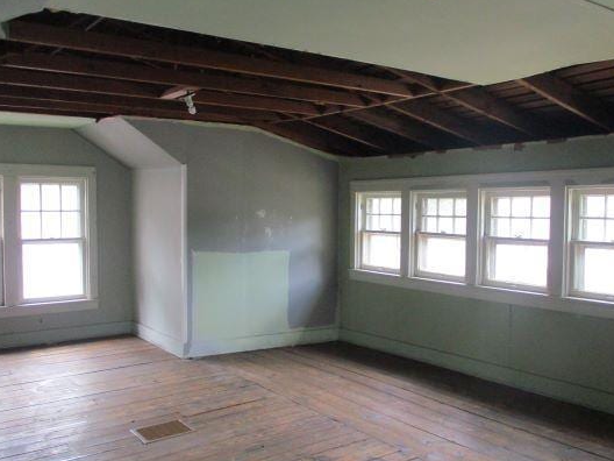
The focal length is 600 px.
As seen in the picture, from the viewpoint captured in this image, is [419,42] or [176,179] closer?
[419,42]

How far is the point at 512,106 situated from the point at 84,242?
17.6ft

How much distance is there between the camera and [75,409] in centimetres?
510

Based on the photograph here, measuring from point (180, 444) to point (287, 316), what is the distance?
10.5ft

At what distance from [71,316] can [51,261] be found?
2.37ft

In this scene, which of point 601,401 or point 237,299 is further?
point 237,299

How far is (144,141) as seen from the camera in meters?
6.59

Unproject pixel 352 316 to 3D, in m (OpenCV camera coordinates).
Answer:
(0.59, 1.10, 7.70)

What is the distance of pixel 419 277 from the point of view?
22.4 ft

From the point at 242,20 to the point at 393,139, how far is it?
4332 millimetres

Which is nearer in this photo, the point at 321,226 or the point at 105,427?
the point at 105,427

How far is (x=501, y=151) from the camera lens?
582 centimetres

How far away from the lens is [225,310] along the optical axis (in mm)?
6963

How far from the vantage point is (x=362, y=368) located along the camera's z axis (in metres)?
6.42

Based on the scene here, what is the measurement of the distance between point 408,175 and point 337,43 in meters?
3.92

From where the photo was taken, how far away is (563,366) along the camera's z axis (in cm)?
530

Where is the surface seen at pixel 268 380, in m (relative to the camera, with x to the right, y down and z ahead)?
(-0.39, 1.49, 5.97)

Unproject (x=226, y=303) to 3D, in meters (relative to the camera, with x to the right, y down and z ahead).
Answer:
(-0.93, 0.84, 6.97)

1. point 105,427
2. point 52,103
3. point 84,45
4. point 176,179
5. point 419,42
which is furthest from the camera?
point 176,179

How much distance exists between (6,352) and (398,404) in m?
4.60

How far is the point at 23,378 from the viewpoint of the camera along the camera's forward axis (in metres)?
5.94

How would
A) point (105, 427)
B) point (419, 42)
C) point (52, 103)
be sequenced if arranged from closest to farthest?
1. point (419, 42)
2. point (105, 427)
3. point (52, 103)

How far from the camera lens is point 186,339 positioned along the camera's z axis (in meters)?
6.72
